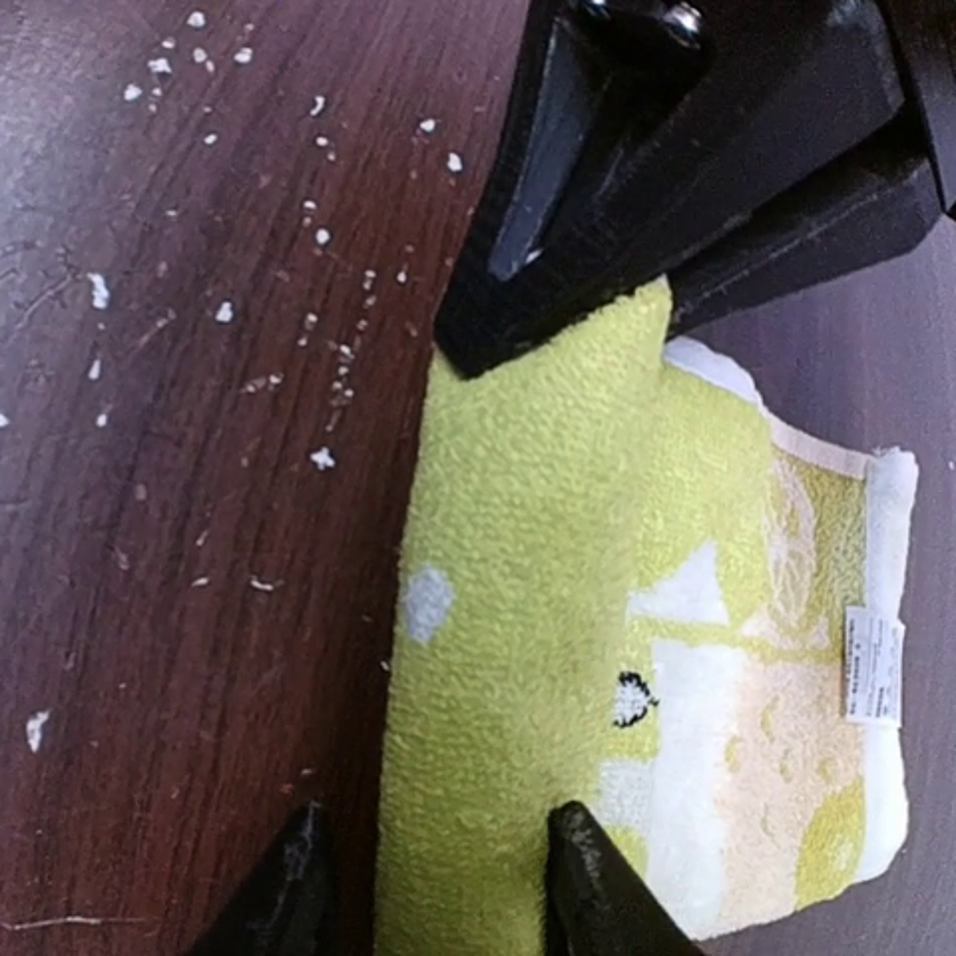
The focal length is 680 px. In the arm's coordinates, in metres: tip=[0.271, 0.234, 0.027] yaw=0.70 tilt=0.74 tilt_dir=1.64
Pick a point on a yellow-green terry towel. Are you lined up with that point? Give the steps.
Yellow-green terry towel: pixel (554, 686)
Going straight down, the gripper lands at: (441, 835)
Error right in the image: about 0.010 m
Error up in the image: about 0.024 m
Image right, in the arm's axes = (cos(yaw), sin(yaw)) = (cos(0.70), sin(0.70)) = (0.765, 0.644)
Image up, in the arm's axes = (-sin(yaw), cos(yaw)) = (-0.644, 0.765)
Move = error right * image right + error up * image up = 0.010 * (0.765, 0.644) + 0.024 * (-0.644, 0.765) = (-0.008, 0.025) m
New position = tip + move = (0.271, 0.234) + (-0.008, 0.025) = (0.263, 0.259) m
Length of the move = sqrt((-0.008)^2 + 0.025^2) = 0.026 m
Lined up (within 0.02 m)? 0.026 >= 0.02, so no
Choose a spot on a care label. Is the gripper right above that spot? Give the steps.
Care label: pixel (873, 638)
Going straight down, the gripper lands at: (441, 835)
Error right in the image: about 0.120 m
Error up in the image: about 0.019 m
Image right, in the arm's axes = (cos(yaw), sin(yaw)) = (cos(0.70), sin(0.70)) = (0.765, 0.644)
Image up, in the arm's axes = (-sin(yaw), cos(yaw)) = (-0.644, 0.765)
Move = error right * image right + error up * image up = 0.120 * (0.765, 0.644) + 0.019 * (-0.644, 0.765) = (0.080, 0.092) m
New position = tip + move = (0.271, 0.234) + (0.080, 0.092) = (0.351, 0.326) m
Length of the move = sqrt(0.080^2 + 0.092^2) = 0.122 m
Lined up (within 0.02 m)? 0.122 >= 0.02, so no
